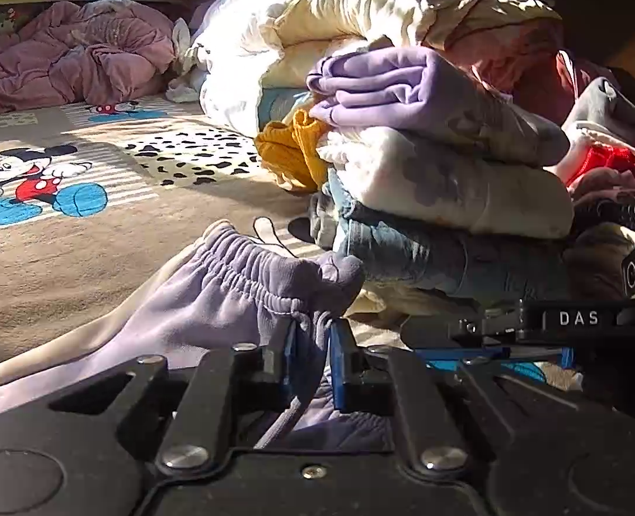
1. What is the distance between the camera and the spot at column 5, row 223?
42.1cm
2. What is the distance between the camera and the spot at column 135, row 43?
108.9cm
3. What is the distance between the camera and the spot at column 153, row 37?
110.4cm
4. What is the distance between the camera and the spot at column 19, row 508?
4.3cm
5. What is the distance between the camera and the spot at column 596, row 294?
37.8cm
